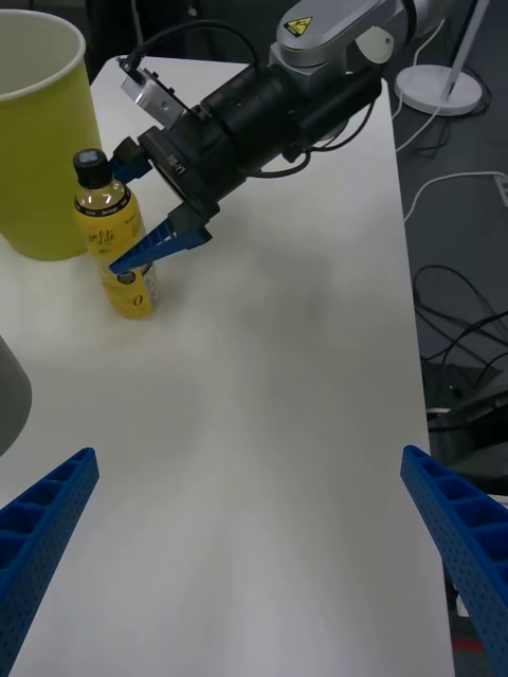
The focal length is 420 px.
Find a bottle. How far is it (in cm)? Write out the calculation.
Location: (108, 219)
Opposite edges: (84, 241), (143, 225)
Span in the image = sqrt((143 - 84)^2 + (241 - 225)^2) = 61 px
True span: about 5.9 cm
Depth = focal length * true span / span in the image = 420 * 5.9 / 61 = 40.6 cm
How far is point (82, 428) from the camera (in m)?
0.433
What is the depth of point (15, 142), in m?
0.397
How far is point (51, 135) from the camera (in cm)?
41.6
